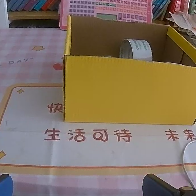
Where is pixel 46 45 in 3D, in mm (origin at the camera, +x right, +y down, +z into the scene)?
(-144, -154, 587)

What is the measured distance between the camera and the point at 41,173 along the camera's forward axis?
25.9cm

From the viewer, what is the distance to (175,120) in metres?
0.361

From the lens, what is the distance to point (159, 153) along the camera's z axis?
0.310m

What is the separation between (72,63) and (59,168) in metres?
0.142

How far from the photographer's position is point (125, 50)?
0.476 meters

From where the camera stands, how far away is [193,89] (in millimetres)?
319

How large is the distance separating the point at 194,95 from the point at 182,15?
0.565 meters

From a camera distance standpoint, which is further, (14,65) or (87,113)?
(14,65)

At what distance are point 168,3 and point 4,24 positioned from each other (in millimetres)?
633

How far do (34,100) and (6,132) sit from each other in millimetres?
90

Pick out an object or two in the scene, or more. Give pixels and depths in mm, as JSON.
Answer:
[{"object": "yellow corrugated cardboard box", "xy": [136, 90], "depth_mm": 313}]

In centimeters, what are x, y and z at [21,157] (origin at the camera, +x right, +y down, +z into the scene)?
(-10.7, 8.2, 27.4)

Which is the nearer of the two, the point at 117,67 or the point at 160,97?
the point at 117,67

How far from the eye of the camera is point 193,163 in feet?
0.984

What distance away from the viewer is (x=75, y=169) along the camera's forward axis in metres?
0.272

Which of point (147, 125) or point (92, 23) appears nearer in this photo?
point (147, 125)

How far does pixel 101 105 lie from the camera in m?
0.325
